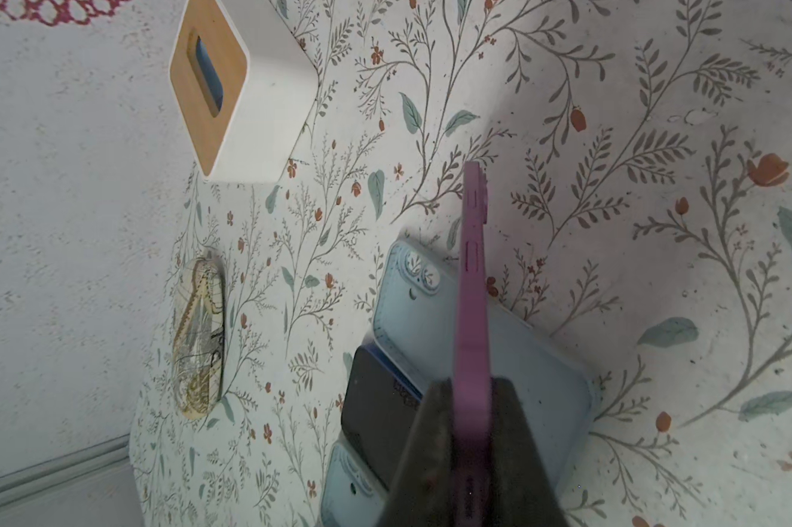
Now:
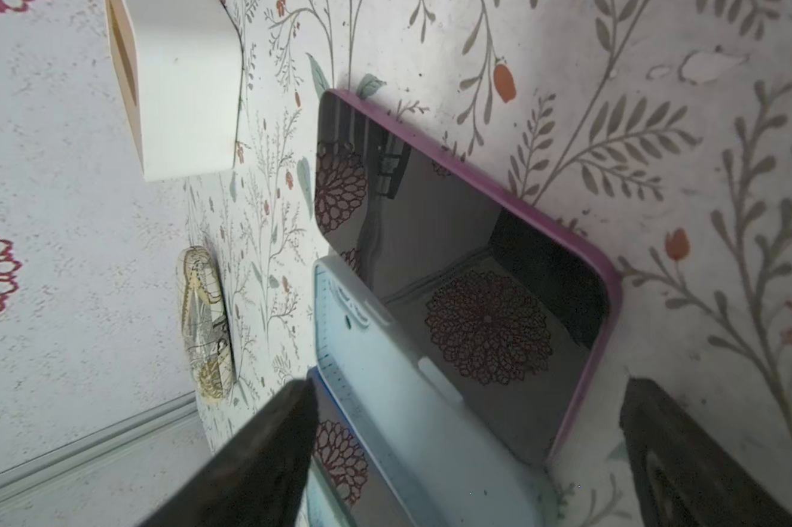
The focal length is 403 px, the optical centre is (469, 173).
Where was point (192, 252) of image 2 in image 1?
[203, 262]
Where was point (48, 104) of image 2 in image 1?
[76, 109]
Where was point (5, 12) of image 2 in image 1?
[68, 23]
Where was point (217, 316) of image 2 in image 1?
[216, 327]
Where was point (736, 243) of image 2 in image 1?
[712, 202]
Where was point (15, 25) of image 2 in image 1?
[73, 35]
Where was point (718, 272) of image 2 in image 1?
[703, 218]
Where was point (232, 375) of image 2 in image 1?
[219, 391]
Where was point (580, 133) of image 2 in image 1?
[627, 149]
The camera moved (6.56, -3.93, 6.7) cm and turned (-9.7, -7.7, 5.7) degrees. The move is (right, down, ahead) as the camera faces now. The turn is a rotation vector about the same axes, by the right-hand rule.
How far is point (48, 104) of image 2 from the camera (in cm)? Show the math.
Match in image 1: (76, 109)
Lens distortion: small
With the camera's turn undone = (76, 109) rotated by (9.7, 7.7, -5.7) degrees = (153, 82)
Shift in x = 153 − 48 = 105 px
Pixels from centre = 153 − 469 = -316 px
Depth = (focal length × move right − pixels from centre × move ahead) ÷ shift = (403 × 6.56 − (-316) × 6.7) ÷ 105 = (2643.68 − (-2117.2)) ÷ 105 = 4760.88 ÷ 105 = 45.3 cm
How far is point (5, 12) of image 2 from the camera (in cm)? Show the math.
Match in image 1: (68, 23)
Lens distortion: small, but non-square pixels can throw off triangulation
Depth ≈ 39.5 cm
